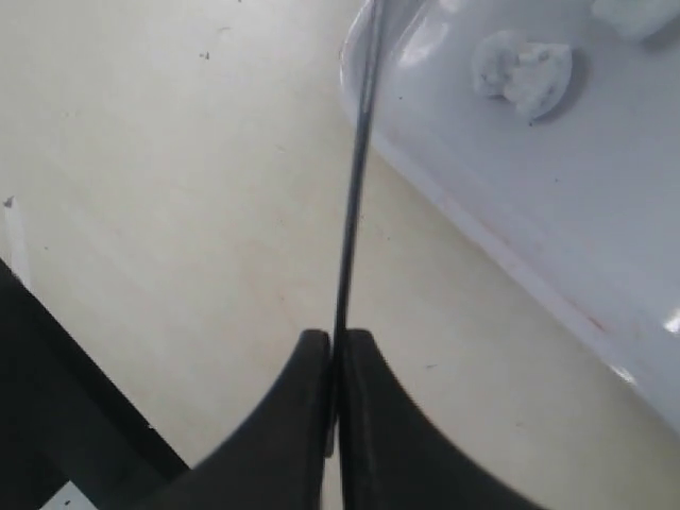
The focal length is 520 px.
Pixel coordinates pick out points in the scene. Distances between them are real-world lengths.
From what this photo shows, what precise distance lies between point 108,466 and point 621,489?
0.32 metres

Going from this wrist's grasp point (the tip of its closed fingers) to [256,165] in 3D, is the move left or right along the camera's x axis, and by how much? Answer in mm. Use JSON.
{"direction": "left", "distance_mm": 37}

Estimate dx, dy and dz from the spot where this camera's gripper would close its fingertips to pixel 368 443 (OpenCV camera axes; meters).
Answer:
(0.005, -0.002, -0.046)

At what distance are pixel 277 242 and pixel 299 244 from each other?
0.01 m

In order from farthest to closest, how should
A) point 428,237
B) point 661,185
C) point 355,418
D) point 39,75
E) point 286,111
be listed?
point 39,75
point 286,111
point 428,237
point 661,185
point 355,418

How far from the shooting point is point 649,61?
0.16m

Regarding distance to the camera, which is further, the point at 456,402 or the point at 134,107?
the point at 134,107

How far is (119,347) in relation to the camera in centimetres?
32.4

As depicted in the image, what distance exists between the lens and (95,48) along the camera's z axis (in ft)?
0.92

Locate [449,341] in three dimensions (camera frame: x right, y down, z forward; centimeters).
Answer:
(4.5, 4.4, 21.2)

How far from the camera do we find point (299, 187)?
0.23m

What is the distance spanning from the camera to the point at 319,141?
0.22 m

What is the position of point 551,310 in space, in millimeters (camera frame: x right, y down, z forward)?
(74, 27, 184)

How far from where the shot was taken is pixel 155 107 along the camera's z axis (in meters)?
0.27

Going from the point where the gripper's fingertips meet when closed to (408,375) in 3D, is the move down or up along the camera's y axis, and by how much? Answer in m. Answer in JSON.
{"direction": "down", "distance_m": 0.029}

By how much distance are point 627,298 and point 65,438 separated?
14.89 inches

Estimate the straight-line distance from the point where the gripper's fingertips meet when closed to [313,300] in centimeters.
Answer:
12.3

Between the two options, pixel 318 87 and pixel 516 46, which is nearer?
pixel 516 46

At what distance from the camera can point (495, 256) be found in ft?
0.62

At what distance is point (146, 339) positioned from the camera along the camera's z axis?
0.31 metres

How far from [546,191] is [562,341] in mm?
55

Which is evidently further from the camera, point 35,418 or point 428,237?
point 35,418

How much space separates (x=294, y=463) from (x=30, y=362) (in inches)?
14.69

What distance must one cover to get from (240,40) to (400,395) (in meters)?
0.19

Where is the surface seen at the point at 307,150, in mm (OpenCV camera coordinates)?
(-13, -36, 227)

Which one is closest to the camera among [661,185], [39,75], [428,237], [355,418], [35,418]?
[355,418]

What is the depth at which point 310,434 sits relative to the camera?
0.08m
